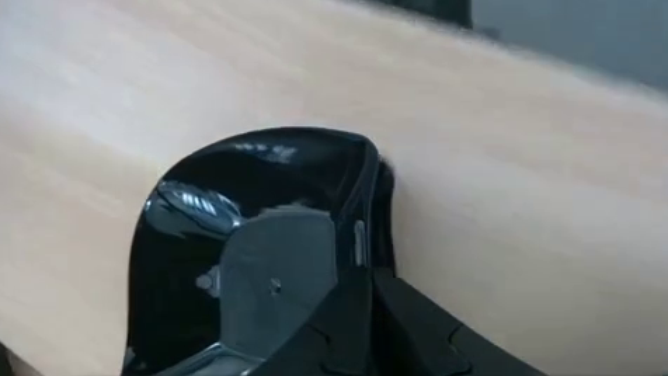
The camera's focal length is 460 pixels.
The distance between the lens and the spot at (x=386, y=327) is 3.3 inches.
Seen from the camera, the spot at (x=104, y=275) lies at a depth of 7.6 inches.
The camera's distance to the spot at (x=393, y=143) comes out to 6.3 inches.
